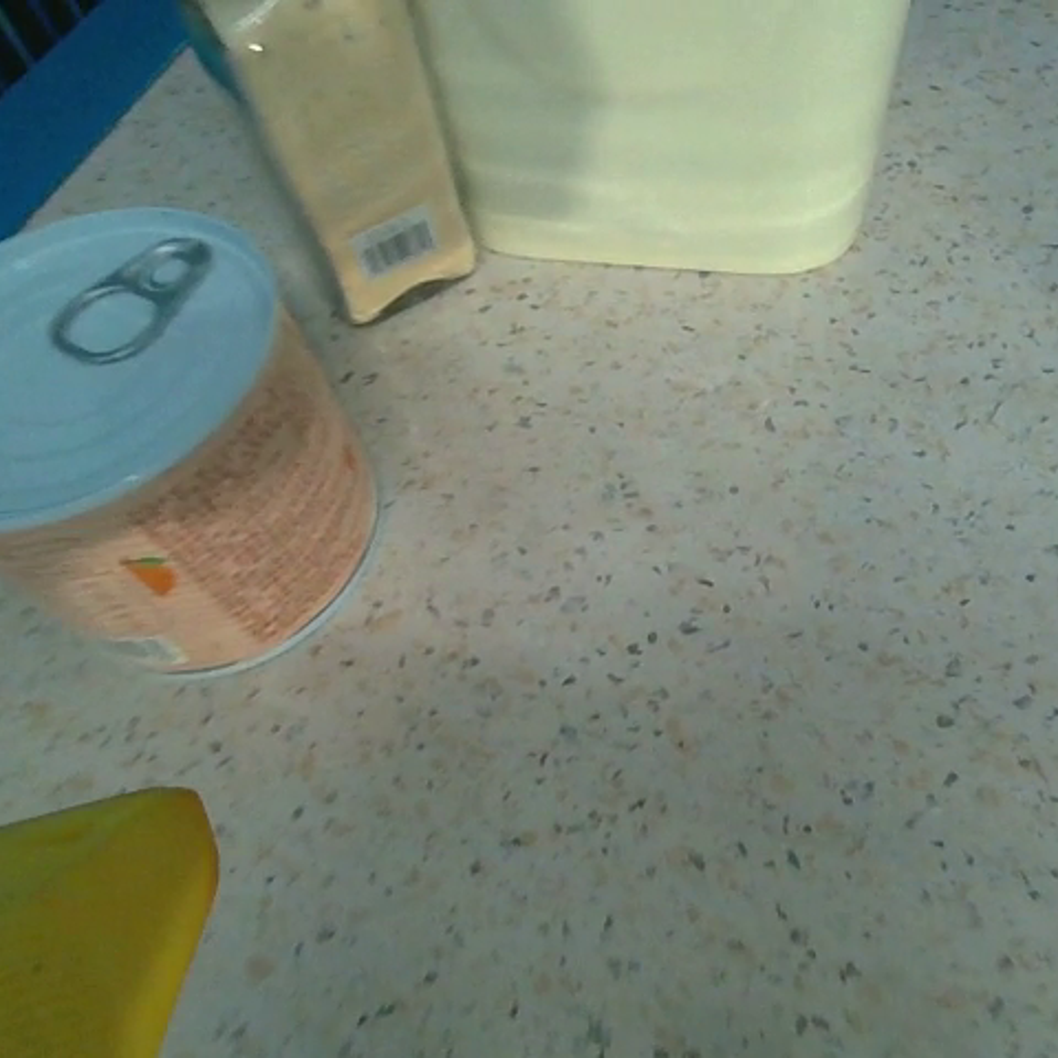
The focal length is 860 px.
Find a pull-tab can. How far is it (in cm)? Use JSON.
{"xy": [131, 441], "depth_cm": 14.0}
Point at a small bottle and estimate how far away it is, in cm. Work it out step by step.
Location: (351, 155)
Edges: (274, 162), (428, 89)
Apparent span = √((428 - 274)² + (162 - 89)²) = 170 px
Physical span ≈ 3.8 cm
Depth = focal length × physical span / apparent span = 860 × 3.8 / 170 = 19.2 cm
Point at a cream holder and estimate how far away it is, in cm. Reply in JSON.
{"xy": [671, 122], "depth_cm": 20.2}
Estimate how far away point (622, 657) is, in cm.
17.9
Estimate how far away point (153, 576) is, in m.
0.15
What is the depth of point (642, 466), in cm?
20.5
